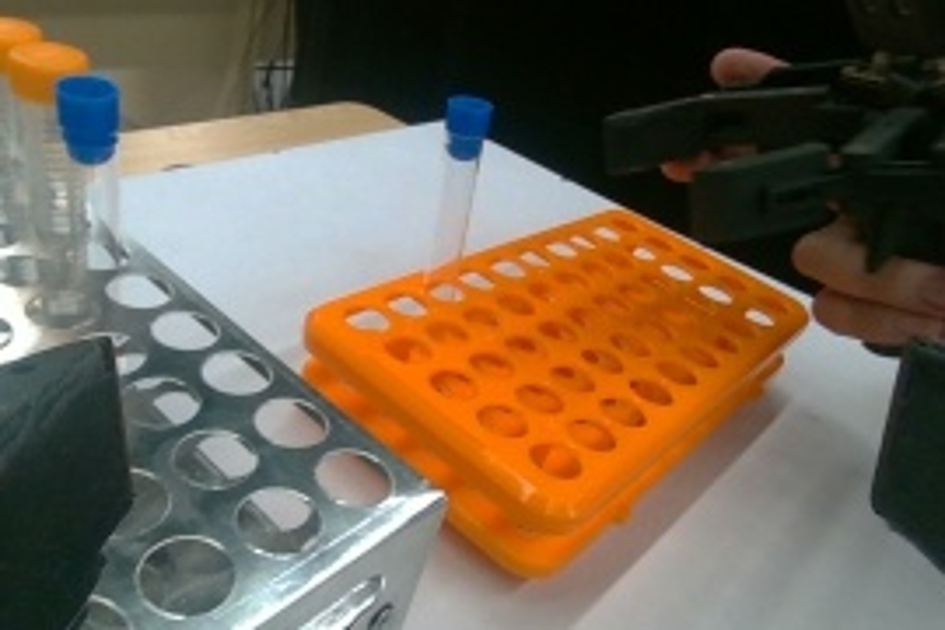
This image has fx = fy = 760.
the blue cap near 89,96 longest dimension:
2 cm.
